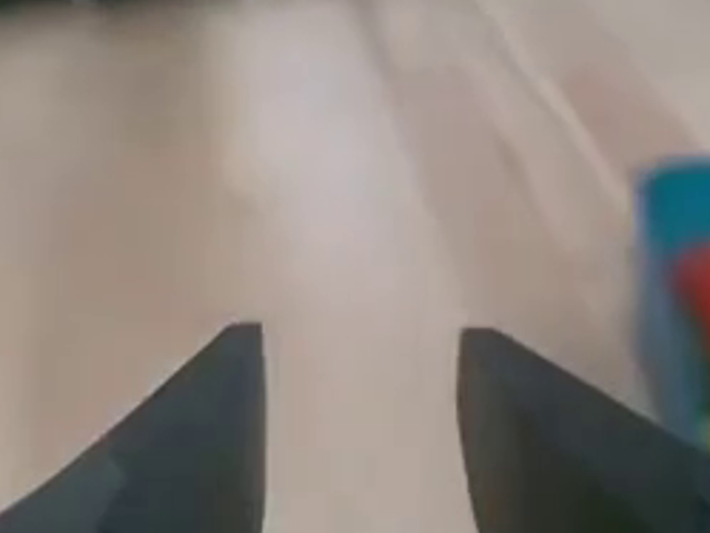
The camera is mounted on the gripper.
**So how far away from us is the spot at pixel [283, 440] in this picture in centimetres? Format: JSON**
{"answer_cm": 35.8}

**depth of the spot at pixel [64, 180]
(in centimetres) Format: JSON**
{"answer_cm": 48.1}

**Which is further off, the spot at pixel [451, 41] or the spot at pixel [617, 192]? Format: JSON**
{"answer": "spot at pixel [451, 41]"}

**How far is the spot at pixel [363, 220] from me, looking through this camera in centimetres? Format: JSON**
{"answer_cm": 44.3}

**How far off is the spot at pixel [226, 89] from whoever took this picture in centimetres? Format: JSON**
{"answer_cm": 53.1}

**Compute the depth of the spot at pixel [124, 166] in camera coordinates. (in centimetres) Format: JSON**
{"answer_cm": 48.7}

